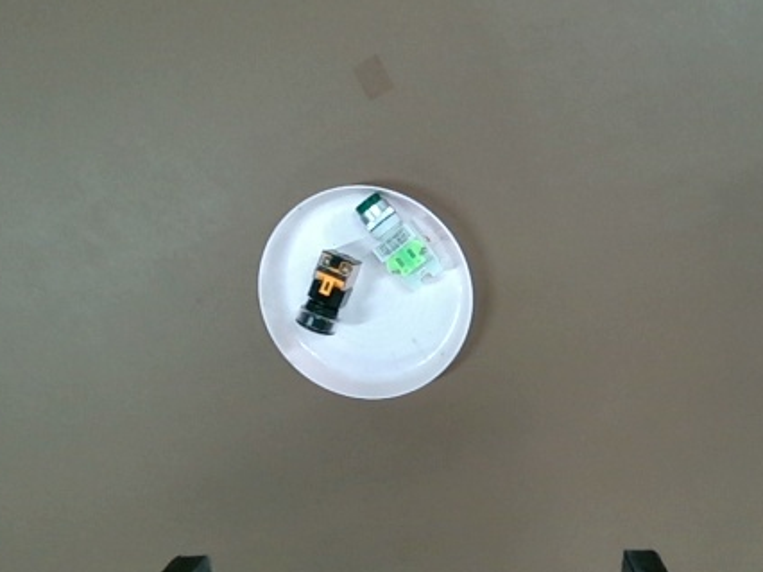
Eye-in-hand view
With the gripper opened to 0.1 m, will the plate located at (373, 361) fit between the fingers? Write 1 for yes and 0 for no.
0
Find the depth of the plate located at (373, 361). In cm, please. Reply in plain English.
The range from the camera to the plate located at (373, 361) is 62 cm.
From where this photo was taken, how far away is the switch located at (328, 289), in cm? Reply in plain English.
In this image, the depth of the switch located at (328, 289) is roughly 57 cm.
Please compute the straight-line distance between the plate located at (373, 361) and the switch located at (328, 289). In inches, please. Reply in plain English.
The plate located at (373, 361) and the switch located at (328, 289) are 3 in apart.
